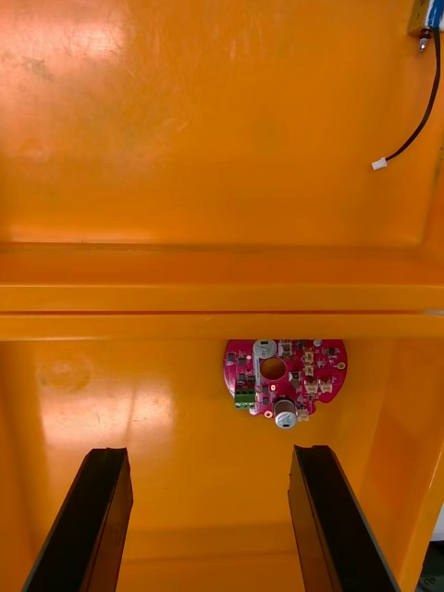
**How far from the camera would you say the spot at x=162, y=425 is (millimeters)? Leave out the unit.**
292

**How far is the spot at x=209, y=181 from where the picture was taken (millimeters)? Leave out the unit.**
230

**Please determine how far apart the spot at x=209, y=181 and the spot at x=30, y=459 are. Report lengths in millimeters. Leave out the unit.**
263

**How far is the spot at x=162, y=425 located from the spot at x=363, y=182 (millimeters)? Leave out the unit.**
235

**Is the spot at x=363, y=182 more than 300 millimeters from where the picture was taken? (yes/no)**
no

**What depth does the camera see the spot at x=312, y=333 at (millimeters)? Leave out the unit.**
200

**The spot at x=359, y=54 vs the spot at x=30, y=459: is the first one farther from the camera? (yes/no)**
no

